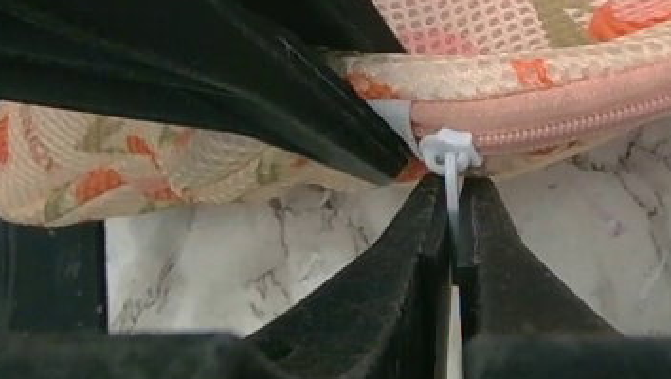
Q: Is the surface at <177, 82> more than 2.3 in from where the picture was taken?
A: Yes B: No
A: A
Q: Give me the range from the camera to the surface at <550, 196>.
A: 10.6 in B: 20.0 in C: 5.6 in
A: A
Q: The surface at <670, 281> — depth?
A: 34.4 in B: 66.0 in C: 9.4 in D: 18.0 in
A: C
